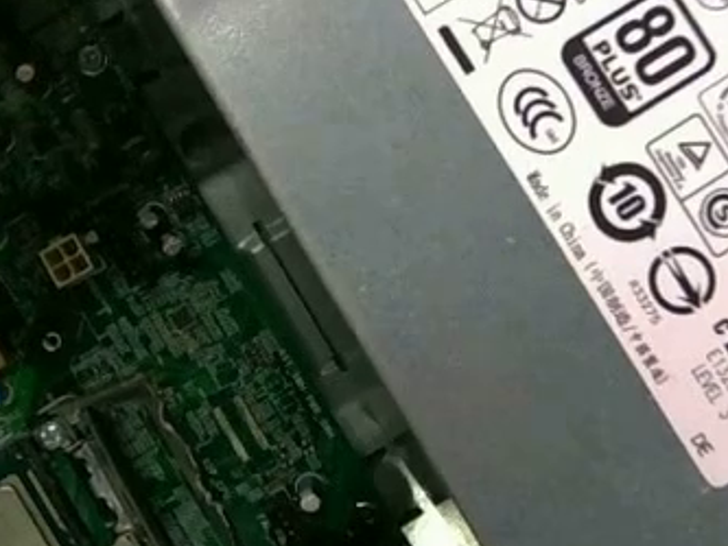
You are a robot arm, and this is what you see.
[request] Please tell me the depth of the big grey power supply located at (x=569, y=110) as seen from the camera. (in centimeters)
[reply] Depth: 7.7 centimeters.
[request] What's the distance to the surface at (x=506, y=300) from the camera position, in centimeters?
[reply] Somewhere near 7.7 centimeters.
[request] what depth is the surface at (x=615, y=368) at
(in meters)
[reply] Maybe 0.078 meters.
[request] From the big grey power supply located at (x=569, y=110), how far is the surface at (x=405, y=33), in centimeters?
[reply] I'd say 1.6 centimeters.
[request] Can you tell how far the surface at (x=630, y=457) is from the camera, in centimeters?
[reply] 7.8 centimeters or so.
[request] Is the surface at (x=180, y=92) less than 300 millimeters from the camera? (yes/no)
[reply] Yes
